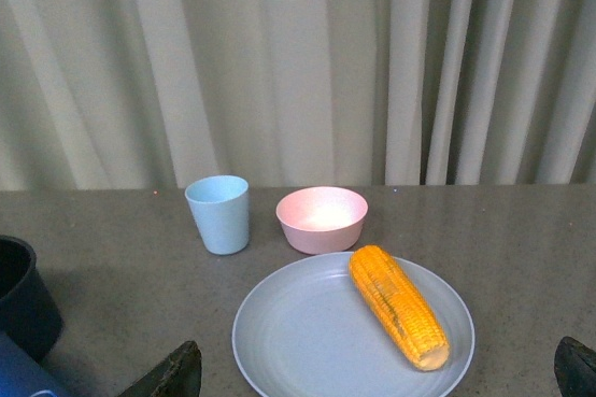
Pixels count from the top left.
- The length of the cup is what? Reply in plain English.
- Approximately 0.103 meters.
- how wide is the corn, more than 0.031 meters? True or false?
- True
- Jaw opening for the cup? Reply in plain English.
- About 0.067 meters, judging by the image.
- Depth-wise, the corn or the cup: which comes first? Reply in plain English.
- The corn, it seems.
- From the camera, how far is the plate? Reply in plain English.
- The plate sits about 0.402 meters away.
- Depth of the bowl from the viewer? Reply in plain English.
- 0.608 meters from the camera.
